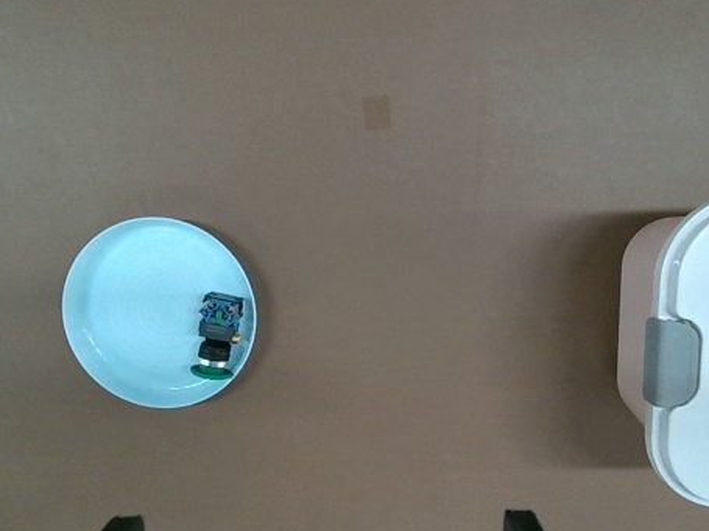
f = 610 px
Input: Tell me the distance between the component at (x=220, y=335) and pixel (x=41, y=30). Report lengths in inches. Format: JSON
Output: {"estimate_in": 12.6}
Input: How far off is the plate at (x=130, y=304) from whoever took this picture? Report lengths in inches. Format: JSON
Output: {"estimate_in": 23.0}
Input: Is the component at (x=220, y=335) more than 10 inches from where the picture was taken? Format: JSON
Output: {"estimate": true}
